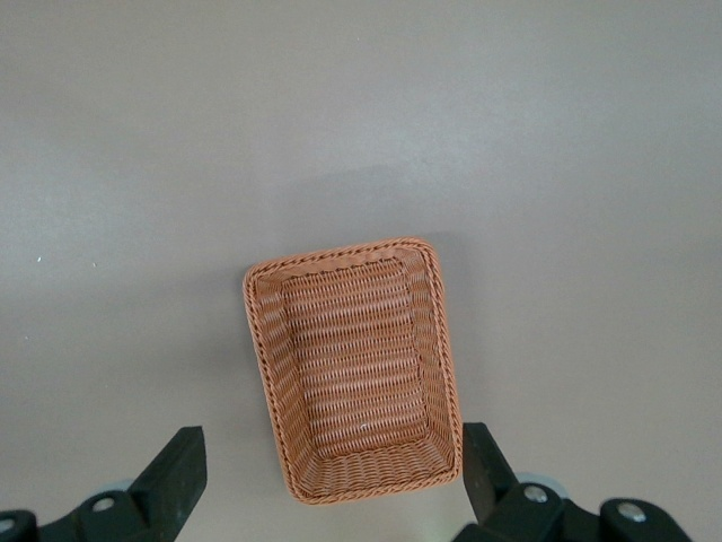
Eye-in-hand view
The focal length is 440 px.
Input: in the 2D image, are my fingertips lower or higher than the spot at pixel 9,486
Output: higher
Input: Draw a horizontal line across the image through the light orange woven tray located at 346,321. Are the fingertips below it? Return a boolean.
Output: true
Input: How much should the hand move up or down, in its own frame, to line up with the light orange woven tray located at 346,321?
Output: down 5.7 cm
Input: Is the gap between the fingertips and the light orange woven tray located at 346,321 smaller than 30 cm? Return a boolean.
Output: false
